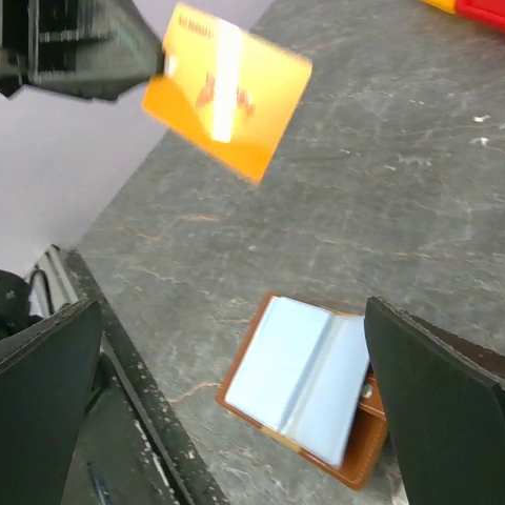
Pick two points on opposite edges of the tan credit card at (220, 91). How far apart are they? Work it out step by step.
True span ≈ 5.3 cm
Opposite edges: (196, 143), (247, 34)
Span in the image = √((247 - 196)² + (143 - 34)²) = 120 px
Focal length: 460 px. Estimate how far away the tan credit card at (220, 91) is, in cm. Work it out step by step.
Depth = focal length · true span / span in the image = 460 · 5.3 / 120 = 20.3 cm
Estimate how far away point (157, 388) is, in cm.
43.8
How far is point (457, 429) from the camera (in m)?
0.088
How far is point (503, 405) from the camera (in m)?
0.073
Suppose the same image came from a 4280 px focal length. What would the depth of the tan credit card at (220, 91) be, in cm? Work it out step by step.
Depth = focal length · true span / span in the image = 4280 · 5.3 / 120 = 189.0 cm
